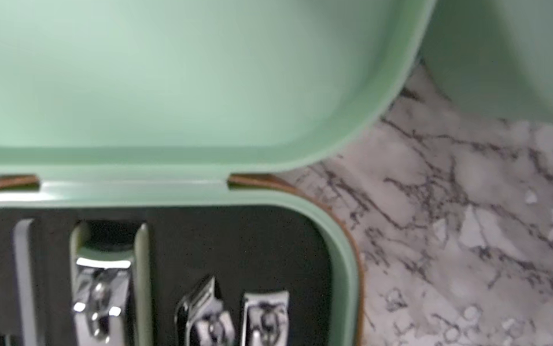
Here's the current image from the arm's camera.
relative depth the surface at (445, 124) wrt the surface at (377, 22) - 50 millimetres
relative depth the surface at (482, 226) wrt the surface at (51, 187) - 58 millimetres
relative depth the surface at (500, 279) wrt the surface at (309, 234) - 41 millimetres
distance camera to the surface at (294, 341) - 104 millimetres
